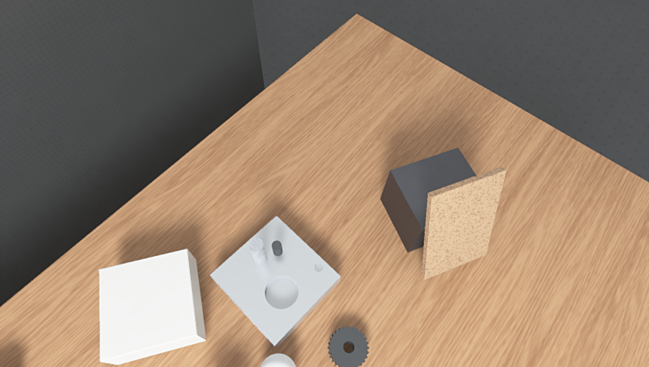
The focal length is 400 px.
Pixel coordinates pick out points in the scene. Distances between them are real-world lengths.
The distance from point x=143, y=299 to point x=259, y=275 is 4.8 inches.
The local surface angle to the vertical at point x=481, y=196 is 23 deg.
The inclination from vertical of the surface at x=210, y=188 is 90 deg.
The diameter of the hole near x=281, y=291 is 1.5 inches.
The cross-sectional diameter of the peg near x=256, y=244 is 0.6 inches.
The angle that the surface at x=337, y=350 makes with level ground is 0 deg.
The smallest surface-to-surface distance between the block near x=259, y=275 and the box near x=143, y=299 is 0.7 inches.
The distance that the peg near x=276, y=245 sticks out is 0.9 inches.
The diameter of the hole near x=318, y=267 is 0.4 inches.
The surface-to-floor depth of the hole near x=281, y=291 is 0.5 inches.
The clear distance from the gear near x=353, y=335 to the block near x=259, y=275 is 1.4 inches.
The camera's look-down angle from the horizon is 62 deg.
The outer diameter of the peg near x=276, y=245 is 0.4 inches.
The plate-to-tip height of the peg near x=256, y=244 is 2.0 inches.
